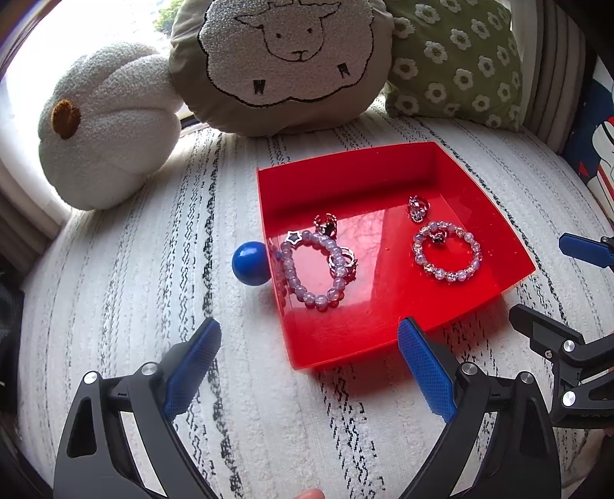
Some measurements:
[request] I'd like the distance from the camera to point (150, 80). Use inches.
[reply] 8.7 in
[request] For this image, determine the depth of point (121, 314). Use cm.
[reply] 20.6 cm
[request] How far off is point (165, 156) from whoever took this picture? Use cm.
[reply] 33.0 cm
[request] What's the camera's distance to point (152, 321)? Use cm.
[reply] 19.9 cm
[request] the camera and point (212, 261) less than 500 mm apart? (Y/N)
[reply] Y
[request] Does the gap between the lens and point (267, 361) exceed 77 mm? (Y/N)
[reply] Y
